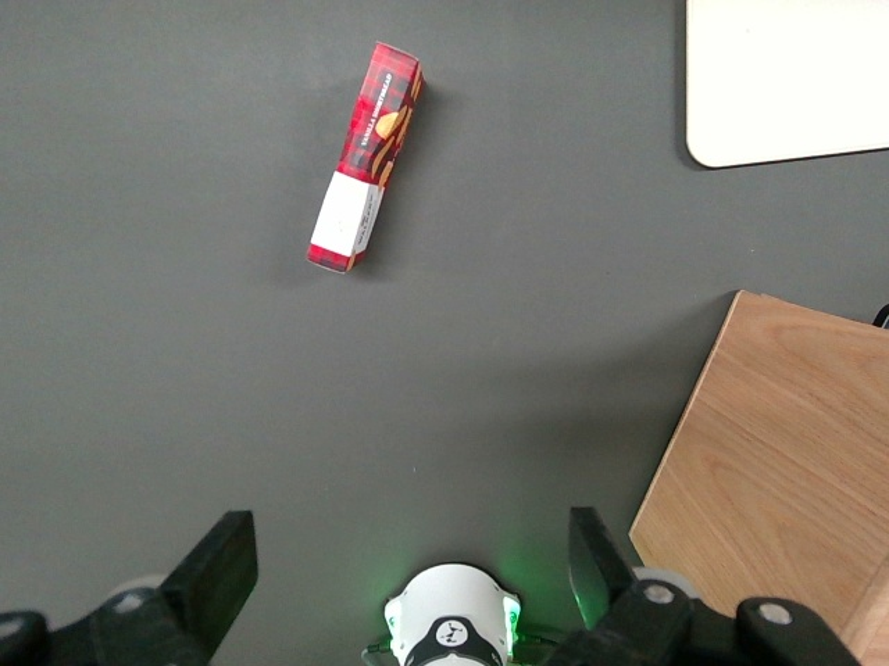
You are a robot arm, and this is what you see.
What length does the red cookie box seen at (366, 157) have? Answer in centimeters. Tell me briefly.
Roughly 21.3 cm.
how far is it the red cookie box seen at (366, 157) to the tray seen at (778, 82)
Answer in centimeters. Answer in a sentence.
My estimate is 45.2 cm.
